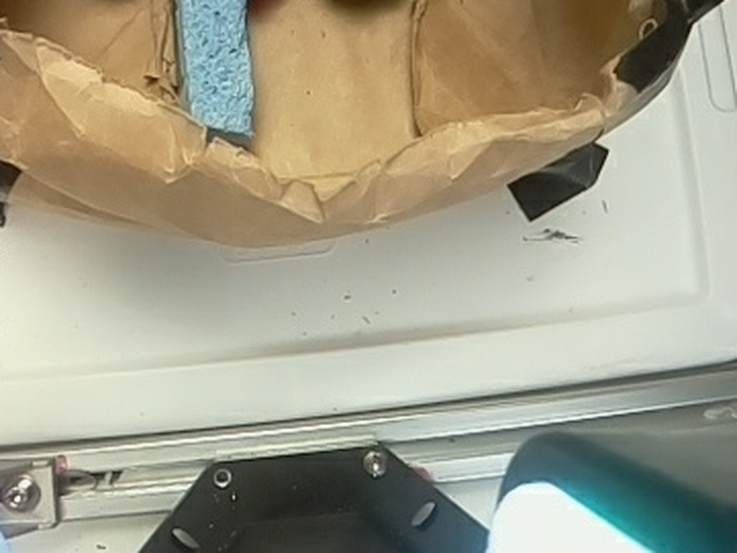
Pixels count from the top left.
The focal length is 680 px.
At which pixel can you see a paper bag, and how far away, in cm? (217, 180), 15.4 cm
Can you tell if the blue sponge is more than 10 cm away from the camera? yes
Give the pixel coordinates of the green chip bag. no green chip bag visible
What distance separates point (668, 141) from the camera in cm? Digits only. 31.6
